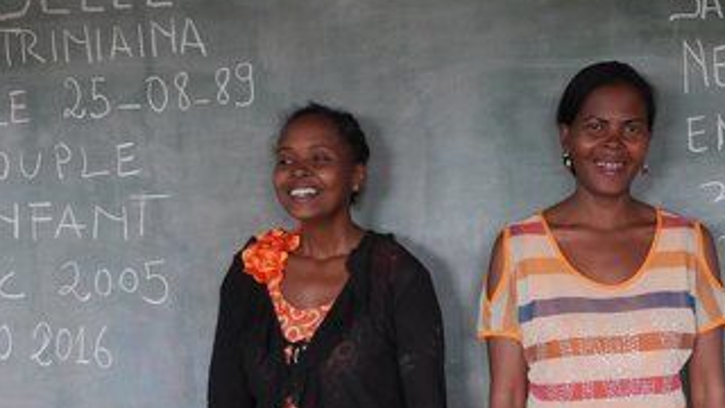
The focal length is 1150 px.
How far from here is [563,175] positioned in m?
2.58

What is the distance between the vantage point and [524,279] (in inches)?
87.3

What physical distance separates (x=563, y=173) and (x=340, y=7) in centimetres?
63

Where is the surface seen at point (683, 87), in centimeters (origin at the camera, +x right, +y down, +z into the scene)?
(72, -26, 255)

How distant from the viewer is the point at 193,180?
270 centimetres

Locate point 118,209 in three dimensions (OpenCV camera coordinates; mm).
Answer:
(-565, 14, 2719)

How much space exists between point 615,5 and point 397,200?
66cm

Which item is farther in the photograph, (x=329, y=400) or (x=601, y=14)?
(x=601, y=14)

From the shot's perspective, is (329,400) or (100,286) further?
(100,286)

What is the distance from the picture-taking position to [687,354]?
7.12 ft

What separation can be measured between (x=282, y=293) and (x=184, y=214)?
0.51m

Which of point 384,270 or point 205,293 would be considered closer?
point 384,270

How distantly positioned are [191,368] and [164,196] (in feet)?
1.33

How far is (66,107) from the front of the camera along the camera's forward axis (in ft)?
9.01

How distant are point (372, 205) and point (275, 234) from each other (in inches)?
13.6

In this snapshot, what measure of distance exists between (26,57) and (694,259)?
5.25 ft

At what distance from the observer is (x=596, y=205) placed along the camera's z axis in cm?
228

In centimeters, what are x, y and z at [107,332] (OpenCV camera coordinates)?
(-59, 30, 272)

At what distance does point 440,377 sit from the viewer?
2214 millimetres

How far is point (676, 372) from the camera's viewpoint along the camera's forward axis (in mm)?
2158

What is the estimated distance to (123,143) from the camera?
272 centimetres
